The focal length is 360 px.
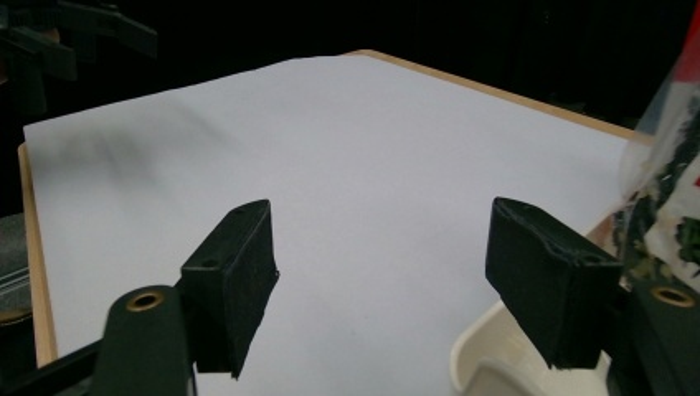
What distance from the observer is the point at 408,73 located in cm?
55.9

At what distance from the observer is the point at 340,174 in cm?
34.4

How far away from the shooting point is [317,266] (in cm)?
25.3

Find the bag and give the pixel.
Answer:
[669, 188]

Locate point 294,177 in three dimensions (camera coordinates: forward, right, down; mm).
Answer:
(342, -52, -20)

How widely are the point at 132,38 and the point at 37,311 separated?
0.803 ft

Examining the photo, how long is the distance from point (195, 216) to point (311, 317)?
0.473ft

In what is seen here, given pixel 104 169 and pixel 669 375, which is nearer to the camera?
pixel 669 375

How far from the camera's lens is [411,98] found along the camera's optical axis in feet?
1.580

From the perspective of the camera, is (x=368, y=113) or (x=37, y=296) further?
(x=368, y=113)

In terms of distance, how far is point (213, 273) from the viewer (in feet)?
0.213

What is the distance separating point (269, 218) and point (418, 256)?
184mm

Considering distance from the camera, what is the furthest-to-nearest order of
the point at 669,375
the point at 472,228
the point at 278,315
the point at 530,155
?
1. the point at 530,155
2. the point at 472,228
3. the point at 278,315
4. the point at 669,375

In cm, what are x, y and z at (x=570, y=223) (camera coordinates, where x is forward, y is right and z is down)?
(27.8, 17.2, 2.0)

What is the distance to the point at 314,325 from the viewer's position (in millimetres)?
216

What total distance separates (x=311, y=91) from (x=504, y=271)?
46.3 centimetres

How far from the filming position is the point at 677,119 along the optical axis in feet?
0.632

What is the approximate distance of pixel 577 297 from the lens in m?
0.067
